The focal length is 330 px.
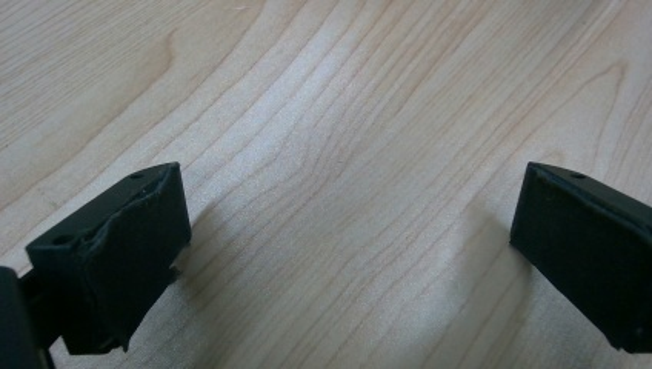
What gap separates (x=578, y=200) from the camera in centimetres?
6.6

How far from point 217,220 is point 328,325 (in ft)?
0.140

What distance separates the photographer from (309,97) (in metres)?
0.114

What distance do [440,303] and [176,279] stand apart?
0.235ft

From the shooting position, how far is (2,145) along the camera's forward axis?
105 mm

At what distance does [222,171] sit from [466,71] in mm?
91

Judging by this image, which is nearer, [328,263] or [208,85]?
[328,263]

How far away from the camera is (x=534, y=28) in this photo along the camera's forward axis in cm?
12.7

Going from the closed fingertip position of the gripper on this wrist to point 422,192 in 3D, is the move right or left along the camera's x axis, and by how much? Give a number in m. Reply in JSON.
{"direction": "right", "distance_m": 0.019}

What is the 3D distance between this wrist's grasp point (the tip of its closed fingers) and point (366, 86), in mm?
36

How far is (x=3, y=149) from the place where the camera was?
0.105 meters

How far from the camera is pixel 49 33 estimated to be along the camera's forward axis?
4.88 inches

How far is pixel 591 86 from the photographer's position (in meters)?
0.117

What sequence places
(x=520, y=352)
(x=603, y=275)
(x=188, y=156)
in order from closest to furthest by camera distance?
(x=603, y=275) < (x=520, y=352) < (x=188, y=156)

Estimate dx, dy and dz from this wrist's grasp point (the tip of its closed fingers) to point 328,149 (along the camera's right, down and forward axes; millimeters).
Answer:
(-9, -13, -5)

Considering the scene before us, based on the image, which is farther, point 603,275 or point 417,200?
point 417,200

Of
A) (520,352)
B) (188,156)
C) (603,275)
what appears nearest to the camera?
(603,275)

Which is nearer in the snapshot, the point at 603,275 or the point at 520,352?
the point at 603,275

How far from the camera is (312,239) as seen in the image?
95 mm

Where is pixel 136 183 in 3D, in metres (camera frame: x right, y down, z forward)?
(-0.042, 0.000, 0.073)

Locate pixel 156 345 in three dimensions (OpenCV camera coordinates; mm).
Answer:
(-43, 41, 84)

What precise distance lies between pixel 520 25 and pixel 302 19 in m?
0.084

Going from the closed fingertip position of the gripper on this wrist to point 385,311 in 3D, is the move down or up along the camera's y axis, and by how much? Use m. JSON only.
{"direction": "down", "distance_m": 0.032}

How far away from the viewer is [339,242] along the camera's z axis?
9.5 centimetres

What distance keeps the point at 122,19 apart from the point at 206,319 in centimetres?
11.6

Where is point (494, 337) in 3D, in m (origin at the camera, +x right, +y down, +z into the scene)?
(0.044, 0.040, 0.086)

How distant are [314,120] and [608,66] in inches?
4.29
